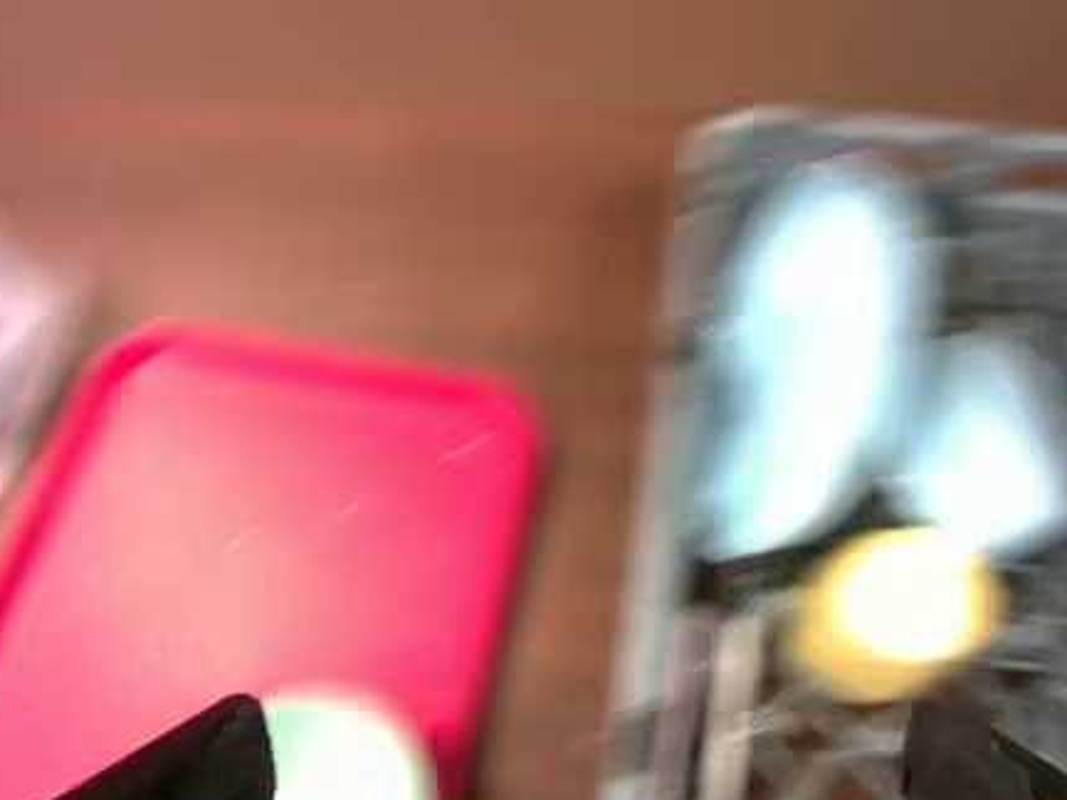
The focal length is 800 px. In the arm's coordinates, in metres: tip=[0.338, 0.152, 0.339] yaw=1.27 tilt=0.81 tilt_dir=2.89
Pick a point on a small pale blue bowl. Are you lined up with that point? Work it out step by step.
Small pale blue bowl: at (989, 445)
Going straight down, the gripper lands at: (617, 756)
Gap right in the picture: about 0.159 m
Gap up in the picture: about 0.124 m
Picture right, in the arm's axes = (cos(yaw), sin(yaw)) = (cos(1.27), sin(1.27)) = (0.296, 0.955)
Picture up, in the arm's axes = (-sin(yaw), cos(yaw)) = (-0.955, 0.296)
Move = gap right * picture right + gap up * picture up = 0.159 * (0.296, 0.955) + 0.124 * (-0.955, 0.296) = (-0.071, 0.189) m
Target = tip + move = (0.338, 0.152) + (-0.071, 0.189) = (0.267, 0.341) m
Distance to move = sqrt((-0.071)^2 + 0.189^2) = 0.202 m
Lined up (within 0.02 m)? 0.202 >= 0.02, so no
